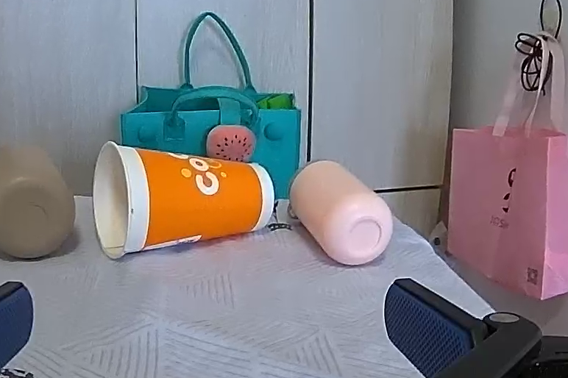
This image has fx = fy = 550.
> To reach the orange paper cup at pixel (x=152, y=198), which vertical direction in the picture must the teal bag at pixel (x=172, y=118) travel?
down
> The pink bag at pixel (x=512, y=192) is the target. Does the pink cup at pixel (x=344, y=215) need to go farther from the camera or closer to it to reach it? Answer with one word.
farther
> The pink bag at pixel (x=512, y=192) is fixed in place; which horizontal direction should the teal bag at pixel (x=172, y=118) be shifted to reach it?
right
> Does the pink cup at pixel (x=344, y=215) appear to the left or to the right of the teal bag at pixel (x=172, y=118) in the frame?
right
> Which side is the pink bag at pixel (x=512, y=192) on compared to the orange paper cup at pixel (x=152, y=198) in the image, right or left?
right
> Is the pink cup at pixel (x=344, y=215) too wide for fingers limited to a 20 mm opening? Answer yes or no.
yes
